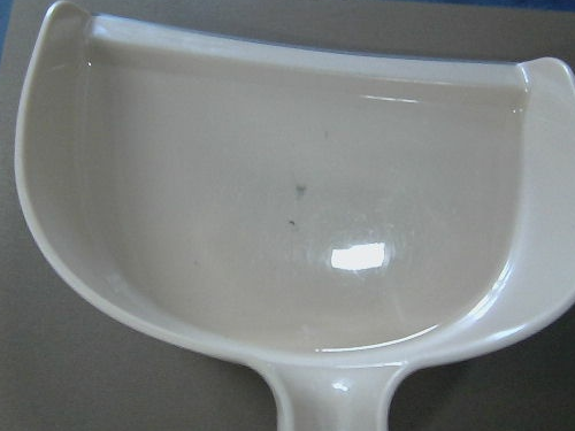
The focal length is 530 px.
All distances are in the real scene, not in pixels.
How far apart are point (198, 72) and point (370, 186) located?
0.102 meters

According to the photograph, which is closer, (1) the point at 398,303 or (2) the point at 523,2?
(1) the point at 398,303

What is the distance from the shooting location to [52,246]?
19.9 cm

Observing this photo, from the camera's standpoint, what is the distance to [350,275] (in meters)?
0.239

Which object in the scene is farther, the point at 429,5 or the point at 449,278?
the point at 429,5

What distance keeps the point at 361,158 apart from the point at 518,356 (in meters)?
0.117

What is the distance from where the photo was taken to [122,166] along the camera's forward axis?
252 millimetres

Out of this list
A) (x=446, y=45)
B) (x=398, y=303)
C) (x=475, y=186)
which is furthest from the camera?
(x=446, y=45)

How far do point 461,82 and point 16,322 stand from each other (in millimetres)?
241

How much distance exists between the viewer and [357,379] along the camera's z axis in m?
0.153

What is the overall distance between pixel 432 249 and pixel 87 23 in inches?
7.98

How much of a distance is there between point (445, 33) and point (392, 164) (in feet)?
0.300

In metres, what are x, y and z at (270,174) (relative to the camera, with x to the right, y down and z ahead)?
(-0.008, -0.019, 0.253)

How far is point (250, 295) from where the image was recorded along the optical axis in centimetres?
23.6

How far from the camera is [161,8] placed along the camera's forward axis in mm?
295

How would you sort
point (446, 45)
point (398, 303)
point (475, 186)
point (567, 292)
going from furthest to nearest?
point (446, 45), point (475, 186), point (398, 303), point (567, 292)

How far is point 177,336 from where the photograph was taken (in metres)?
0.183

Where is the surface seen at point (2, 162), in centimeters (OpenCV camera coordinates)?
(-13.9, -2.6, 26.5)

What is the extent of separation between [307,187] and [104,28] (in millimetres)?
130

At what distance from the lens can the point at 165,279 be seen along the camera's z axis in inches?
9.23

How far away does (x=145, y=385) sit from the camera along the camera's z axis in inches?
9.18

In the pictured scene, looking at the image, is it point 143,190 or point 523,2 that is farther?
point 523,2

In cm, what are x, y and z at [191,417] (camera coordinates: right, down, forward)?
(-4.2, 8.8, 23.0)
